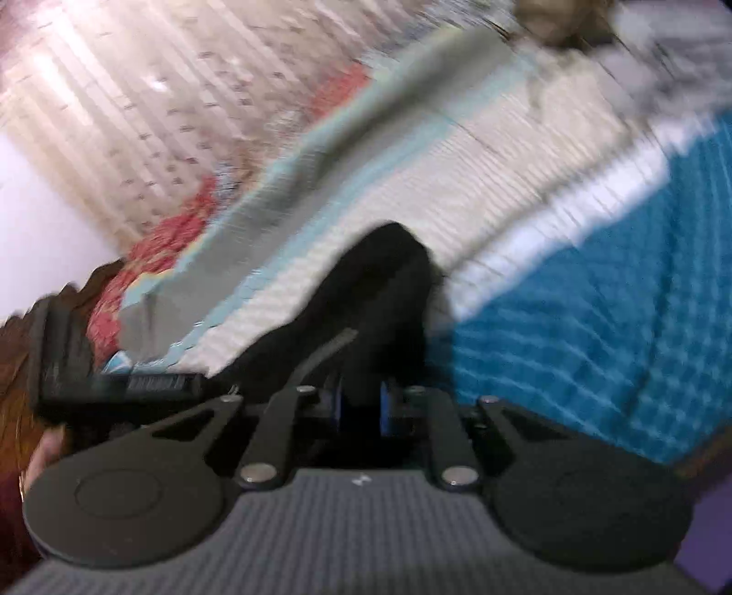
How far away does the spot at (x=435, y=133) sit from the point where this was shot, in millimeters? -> The depth is 479 mm.
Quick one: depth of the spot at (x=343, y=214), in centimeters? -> Looks like 52.9 cm.
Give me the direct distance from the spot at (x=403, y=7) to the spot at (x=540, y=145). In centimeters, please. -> That's roughly 125.6 cm.
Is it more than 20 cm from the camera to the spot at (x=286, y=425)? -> No.
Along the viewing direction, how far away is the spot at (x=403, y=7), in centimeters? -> It's 101.0 cm away.
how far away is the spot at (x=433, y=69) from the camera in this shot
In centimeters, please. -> Roughly 56.0 cm from the viewpoint.
